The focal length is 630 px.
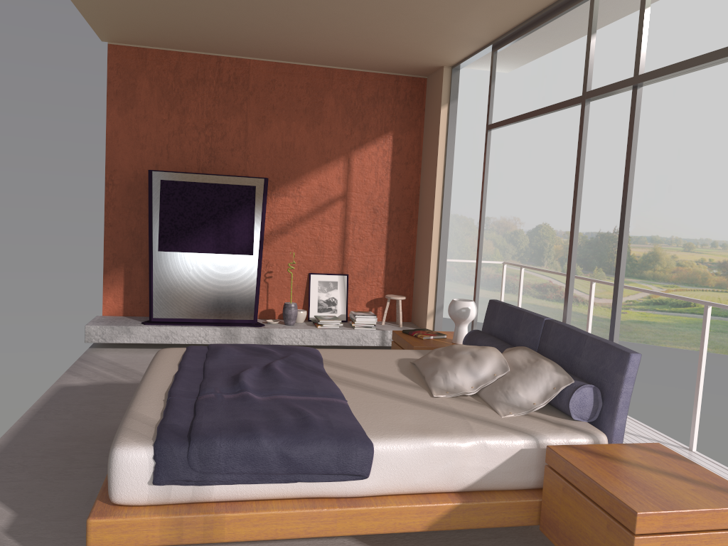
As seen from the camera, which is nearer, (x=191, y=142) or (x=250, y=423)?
(x=250, y=423)

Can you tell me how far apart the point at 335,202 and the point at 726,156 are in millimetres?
17867

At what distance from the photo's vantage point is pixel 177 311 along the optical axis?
21.4 ft

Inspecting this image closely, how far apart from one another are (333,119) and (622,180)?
17.2 metres

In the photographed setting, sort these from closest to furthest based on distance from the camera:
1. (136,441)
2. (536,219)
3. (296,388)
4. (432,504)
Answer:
(136,441), (432,504), (296,388), (536,219)

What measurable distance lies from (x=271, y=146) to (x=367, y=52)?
4.92ft

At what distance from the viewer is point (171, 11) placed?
5.39 m

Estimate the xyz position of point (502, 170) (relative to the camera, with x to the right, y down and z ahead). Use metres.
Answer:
(5.18, -3.80, 23.51)

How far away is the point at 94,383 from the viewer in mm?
5237

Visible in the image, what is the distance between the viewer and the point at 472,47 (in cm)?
600

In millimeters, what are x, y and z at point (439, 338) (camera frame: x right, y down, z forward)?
(604, 524, 5078)

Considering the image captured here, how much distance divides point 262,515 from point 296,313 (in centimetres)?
439

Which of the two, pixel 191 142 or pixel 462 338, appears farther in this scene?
pixel 191 142

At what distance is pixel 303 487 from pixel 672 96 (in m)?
22.0

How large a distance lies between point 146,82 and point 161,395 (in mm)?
4604

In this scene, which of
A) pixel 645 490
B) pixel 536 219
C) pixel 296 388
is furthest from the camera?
pixel 536 219

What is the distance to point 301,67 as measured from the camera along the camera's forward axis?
7013 mm

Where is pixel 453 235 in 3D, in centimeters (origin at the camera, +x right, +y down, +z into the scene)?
(350, -145, 2454)

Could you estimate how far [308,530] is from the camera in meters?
2.59

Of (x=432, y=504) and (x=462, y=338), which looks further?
(x=462, y=338)

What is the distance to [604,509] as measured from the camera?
233 centimetres

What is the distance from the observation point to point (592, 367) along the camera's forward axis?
3262 millimetres

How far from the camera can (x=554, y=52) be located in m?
22.5
